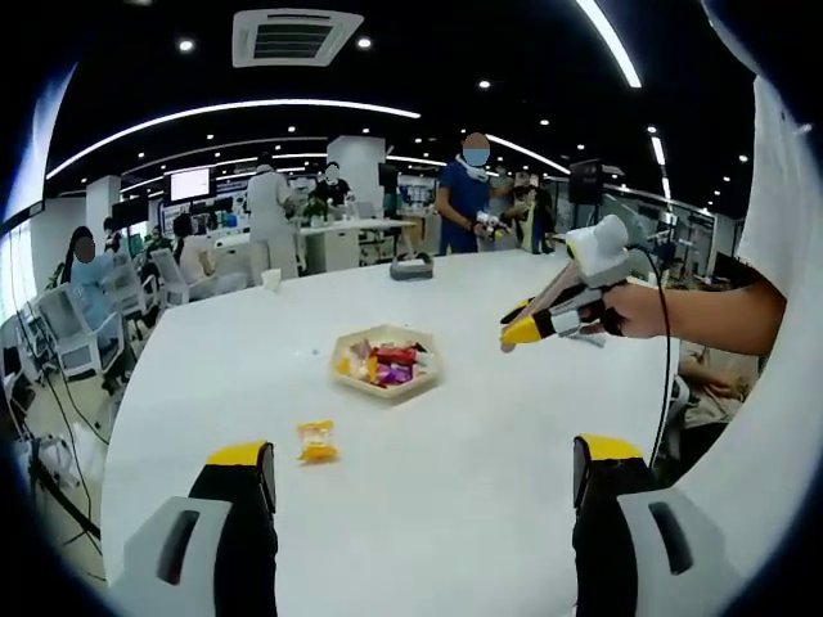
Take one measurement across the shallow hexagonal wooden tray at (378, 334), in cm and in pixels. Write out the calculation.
Actual span ≈ 20.8 cm
Edge pixels: (333, 351), (442, 372)
Apparent span = √((442 - 333)² + (372 - 351)²) = 111 px
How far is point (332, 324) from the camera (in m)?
0.660
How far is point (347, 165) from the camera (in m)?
5.091
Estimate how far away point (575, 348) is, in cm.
57.7
